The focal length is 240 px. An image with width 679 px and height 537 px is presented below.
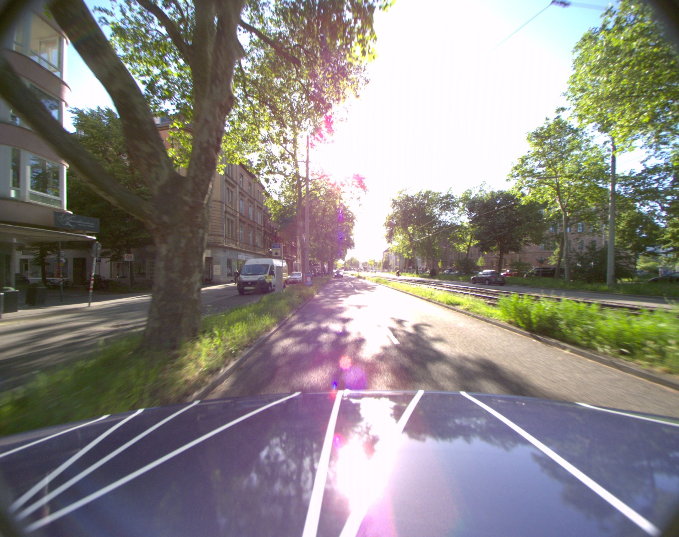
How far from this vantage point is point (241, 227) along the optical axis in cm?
3186

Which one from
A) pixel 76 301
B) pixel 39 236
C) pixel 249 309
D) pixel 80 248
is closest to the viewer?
pixel 249 309

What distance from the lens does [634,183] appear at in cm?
2128

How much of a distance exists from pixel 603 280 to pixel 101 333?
33.5 metres

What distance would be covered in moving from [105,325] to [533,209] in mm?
39897

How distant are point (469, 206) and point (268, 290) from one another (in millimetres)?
33718

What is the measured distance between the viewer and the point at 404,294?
14.7 meters

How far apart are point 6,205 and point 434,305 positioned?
16705 millimetres

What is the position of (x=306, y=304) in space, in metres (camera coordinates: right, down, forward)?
(-1.64, 1.56, 11.35)

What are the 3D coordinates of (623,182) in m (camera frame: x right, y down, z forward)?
(25.66, -7.99, 21.63)

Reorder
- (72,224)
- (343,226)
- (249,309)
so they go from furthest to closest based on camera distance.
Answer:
(343,226) → (72,224) → (249,309)

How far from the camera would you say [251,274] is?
1560cm

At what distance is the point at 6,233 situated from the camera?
8.42 meters

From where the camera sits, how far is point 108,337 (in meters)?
6.51

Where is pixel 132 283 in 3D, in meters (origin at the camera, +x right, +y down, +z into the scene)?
(-17.58, 1.04, 20.13)

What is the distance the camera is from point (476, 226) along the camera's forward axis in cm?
4211

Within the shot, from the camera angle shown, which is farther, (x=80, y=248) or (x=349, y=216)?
(x=349, y=216)

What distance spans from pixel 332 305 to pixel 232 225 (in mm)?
22556

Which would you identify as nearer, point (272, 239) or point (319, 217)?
point (319, 217)

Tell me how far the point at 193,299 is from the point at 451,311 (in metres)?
8.08

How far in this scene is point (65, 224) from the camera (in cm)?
997

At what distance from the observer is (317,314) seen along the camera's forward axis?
8981 mm

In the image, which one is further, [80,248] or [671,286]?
[80,248]
